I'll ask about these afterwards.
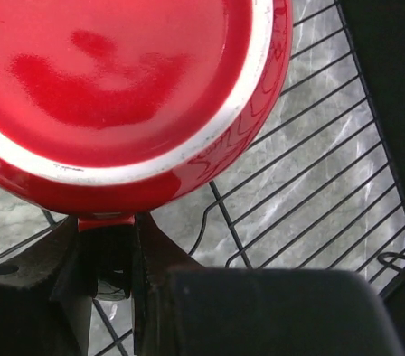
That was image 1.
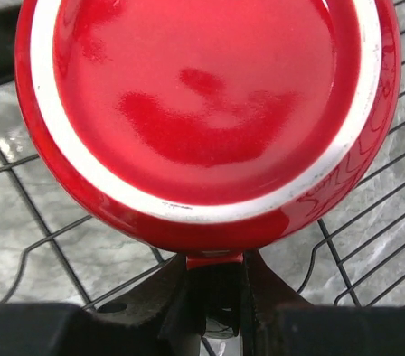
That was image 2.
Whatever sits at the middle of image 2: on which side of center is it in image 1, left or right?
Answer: left
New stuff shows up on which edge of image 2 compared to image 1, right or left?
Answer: left
